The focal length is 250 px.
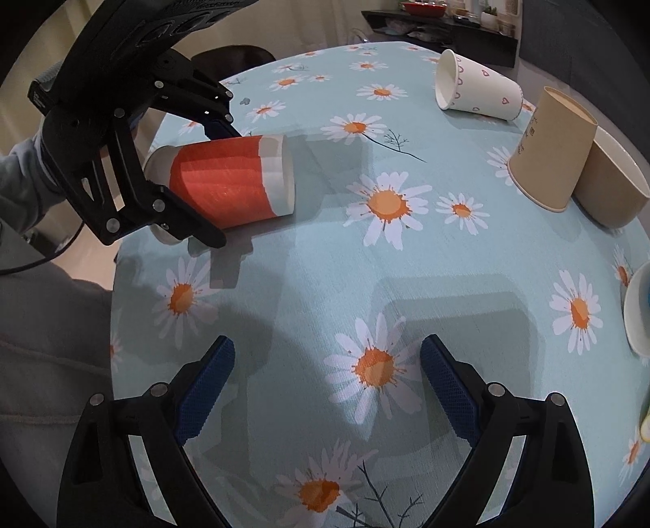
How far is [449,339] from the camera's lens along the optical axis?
11.4 cm

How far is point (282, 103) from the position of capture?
0.26 m

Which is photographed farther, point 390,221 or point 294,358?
point 390,221

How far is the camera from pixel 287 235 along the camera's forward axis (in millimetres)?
160

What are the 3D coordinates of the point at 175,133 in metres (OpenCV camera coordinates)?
(-0.231, -0.211, 0.293)

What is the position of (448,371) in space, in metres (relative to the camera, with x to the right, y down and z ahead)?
(0.048, 0.039, 0.082)

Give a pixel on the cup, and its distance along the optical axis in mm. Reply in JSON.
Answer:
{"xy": [231, 182], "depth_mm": 124}

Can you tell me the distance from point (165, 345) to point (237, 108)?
0.32m

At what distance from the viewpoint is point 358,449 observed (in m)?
0.10

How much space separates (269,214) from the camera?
14.5 centimetres

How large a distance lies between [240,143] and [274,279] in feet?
0.28

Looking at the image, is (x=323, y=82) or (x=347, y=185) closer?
(x=347, y=185)

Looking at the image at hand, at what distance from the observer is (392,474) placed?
8.7cm

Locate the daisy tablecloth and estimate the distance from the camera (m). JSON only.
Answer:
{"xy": [308, 276], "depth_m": 0.144}

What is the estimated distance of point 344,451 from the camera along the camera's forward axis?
0.10 m

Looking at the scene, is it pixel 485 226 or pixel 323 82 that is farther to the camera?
pixel 323 82

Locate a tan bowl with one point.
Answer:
[613, 182]

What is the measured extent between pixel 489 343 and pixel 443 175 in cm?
12.5

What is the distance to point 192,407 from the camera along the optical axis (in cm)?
6.9

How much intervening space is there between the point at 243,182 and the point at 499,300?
0.16 m
